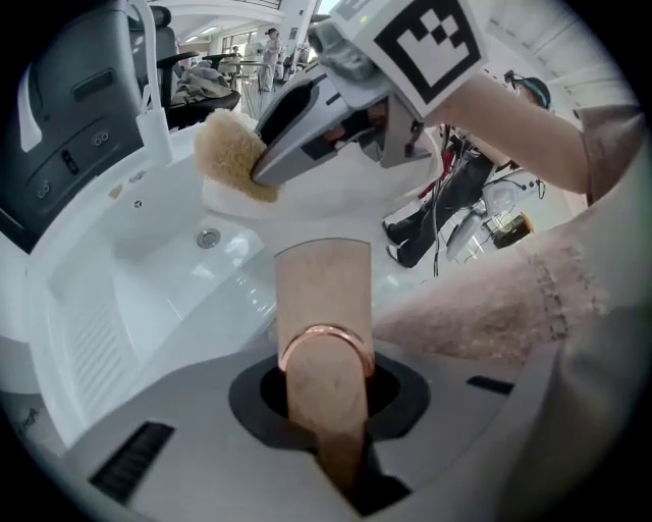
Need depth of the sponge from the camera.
9.1 centimeters
